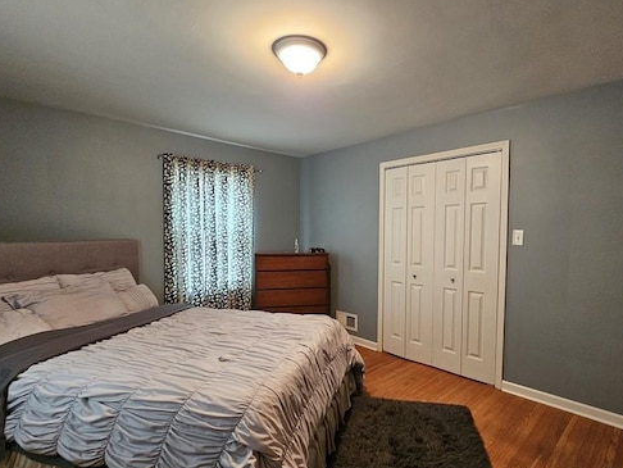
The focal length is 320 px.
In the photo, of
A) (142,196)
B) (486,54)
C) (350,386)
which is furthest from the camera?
(142,196)

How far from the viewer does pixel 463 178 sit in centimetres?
284

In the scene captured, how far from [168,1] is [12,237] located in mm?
2183

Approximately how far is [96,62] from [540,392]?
379 cm

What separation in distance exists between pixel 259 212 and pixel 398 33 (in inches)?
108

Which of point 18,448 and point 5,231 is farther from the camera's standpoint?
point 5,231

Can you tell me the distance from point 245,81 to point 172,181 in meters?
1.51

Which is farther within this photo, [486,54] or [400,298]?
[400,298]

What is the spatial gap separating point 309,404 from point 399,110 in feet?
7.68

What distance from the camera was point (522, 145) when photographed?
8.16 feet

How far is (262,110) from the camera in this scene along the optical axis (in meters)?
2.82

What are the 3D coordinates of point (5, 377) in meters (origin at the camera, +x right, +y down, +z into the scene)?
(-1.36, 0.65, 1.52)

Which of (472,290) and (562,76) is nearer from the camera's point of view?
(562,76)

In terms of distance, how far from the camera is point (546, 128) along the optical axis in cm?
236

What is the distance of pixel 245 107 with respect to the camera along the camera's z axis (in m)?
2.74

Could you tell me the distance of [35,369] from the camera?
1529 mm

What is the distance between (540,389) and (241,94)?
320 centimetres

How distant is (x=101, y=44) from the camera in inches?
74.5

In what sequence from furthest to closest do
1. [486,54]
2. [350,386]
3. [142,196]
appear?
[142,196], [350,386], [486,54]

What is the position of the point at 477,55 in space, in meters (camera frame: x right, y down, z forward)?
(0.97, -1.02, 1.85)

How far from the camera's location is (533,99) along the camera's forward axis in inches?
95.0

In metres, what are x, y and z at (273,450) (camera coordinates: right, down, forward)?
(-0.13, 0.78, 1.13)

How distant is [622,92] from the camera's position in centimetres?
203
